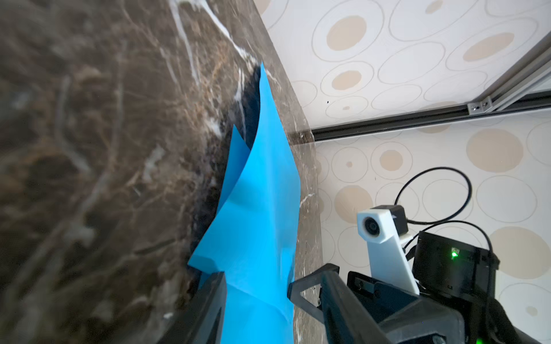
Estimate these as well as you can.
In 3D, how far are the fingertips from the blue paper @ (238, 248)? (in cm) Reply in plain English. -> 3.3 centimetres from the fingertips.
